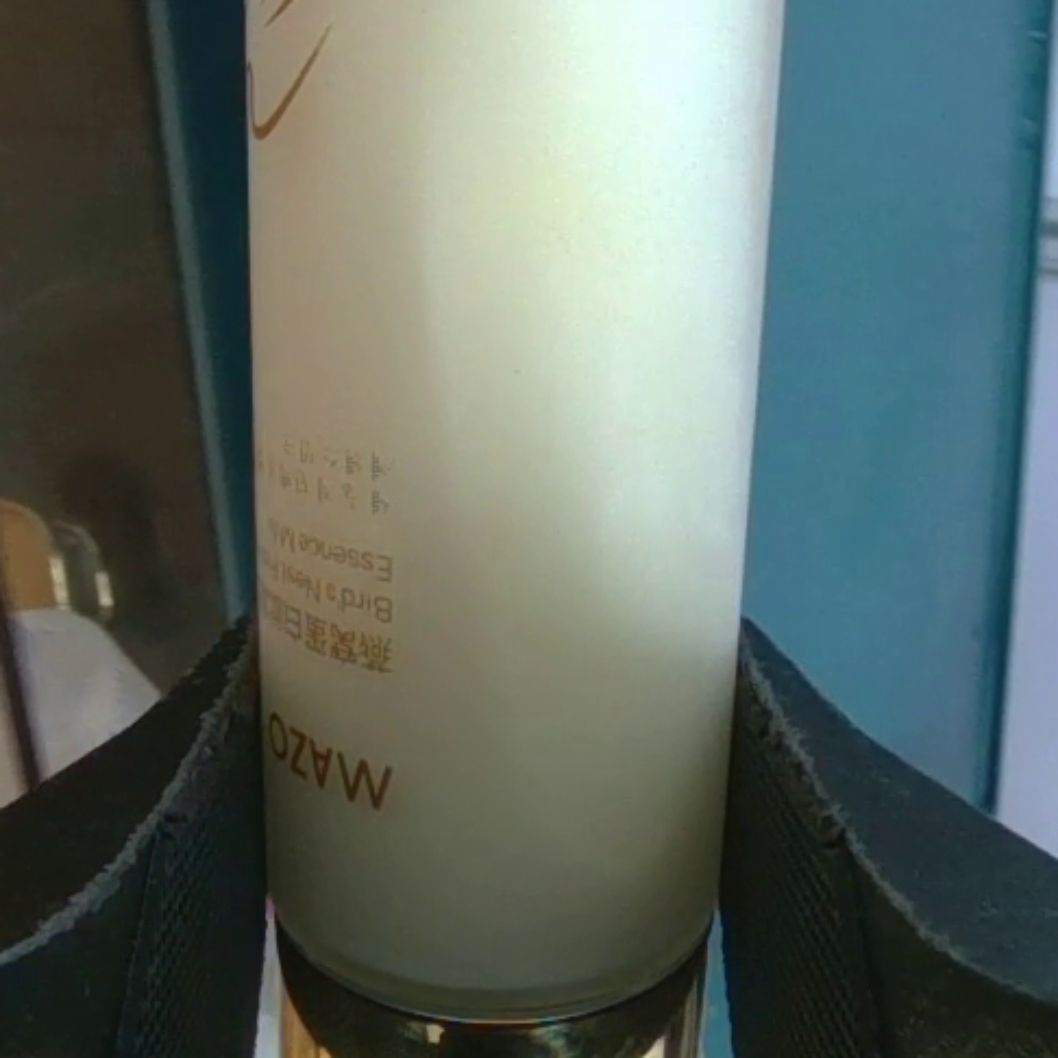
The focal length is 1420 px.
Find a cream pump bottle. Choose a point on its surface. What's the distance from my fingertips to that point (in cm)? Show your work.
Where the fingertips would meet: at (504, 652), depth ≈ 14.9 cm
Cream pump bottle: at (508, 264), depth ≈ 9.9 cm
Forward = object depth − fingertip depth = 9.9 − 14.9 = -5.0 cm
Right of the fingertips ≈ 0.0 cm
Down from the fingertips ≈ -3.3 cm
Total distance = √(forward² + right² + down²) = √((-5.0)² + 0.0² + (-3.3)²) = 6.0 cm
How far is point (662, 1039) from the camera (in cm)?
12.1
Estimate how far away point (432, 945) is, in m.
0.112
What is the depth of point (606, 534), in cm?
10.5
